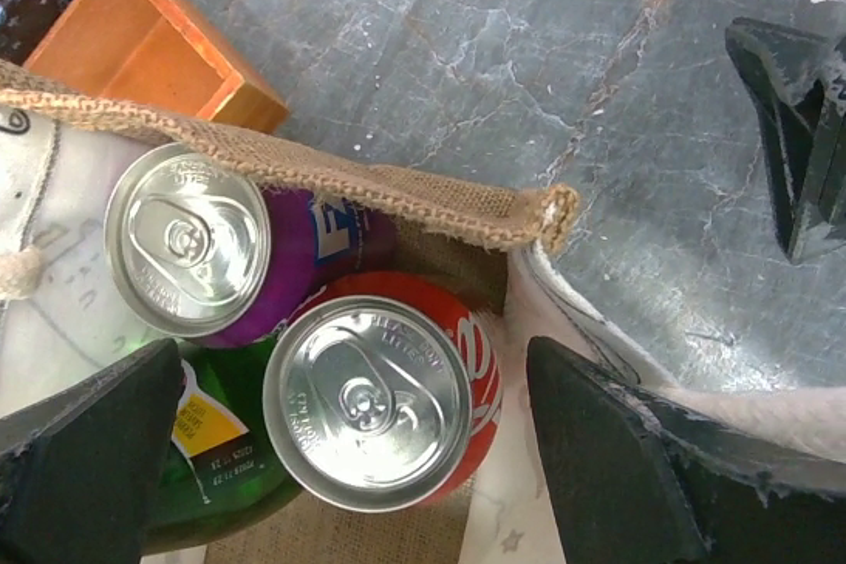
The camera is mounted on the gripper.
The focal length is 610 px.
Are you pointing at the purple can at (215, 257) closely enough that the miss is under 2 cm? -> Nope.
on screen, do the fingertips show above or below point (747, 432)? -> Above.
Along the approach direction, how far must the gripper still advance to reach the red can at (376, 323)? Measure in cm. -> 0.5 cm.
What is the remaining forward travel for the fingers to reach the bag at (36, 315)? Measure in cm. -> 1.8 cm.
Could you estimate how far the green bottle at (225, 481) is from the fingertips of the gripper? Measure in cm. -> 5.7 cm.
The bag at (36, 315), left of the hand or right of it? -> Left.
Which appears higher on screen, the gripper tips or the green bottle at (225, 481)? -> The gripper tips.
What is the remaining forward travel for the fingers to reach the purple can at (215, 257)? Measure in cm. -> 2.7 cm.
